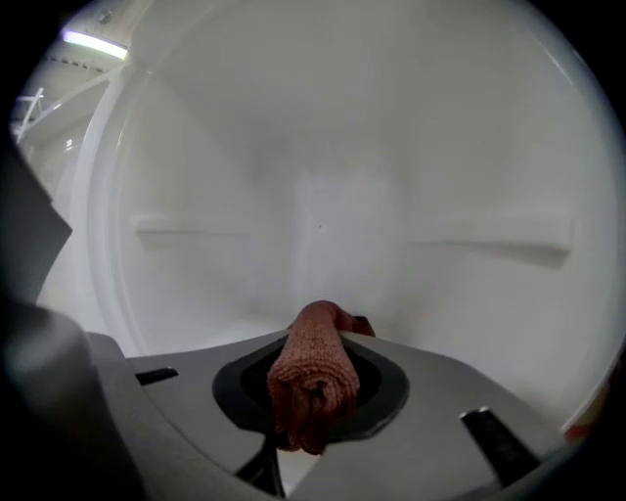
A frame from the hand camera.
| viewer distance to the point at 234,238 (meters) | 0.178 |
| the white back wall at 323,186 / the point at 234,238 distance (meters) | 0.131 |
| distance from camera to the white back wall at 323,186 (meters) | 0.171 |
| the point at 411,138 depth (meters) | 0.127 |
| distance from camera to the point at 232,280 (meters) | 0.180 |
| the point at 416,127 depth (meters) | 0.122 |
| the point at 400,325 range from camera (meters) | 0.152 |
| estimated depth of the point at 437,259 (meters) | 0.134 |
